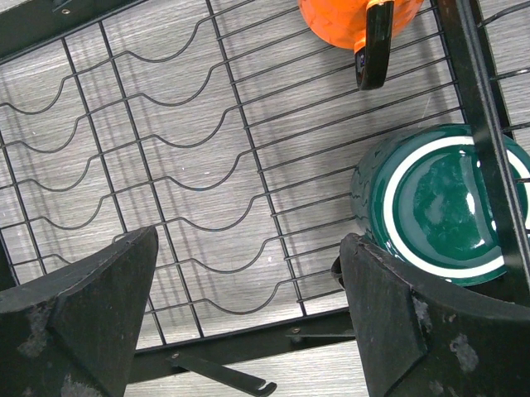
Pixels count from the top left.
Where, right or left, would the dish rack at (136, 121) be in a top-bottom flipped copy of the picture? left
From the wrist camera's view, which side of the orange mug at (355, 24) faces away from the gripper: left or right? right
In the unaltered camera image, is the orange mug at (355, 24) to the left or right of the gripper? right
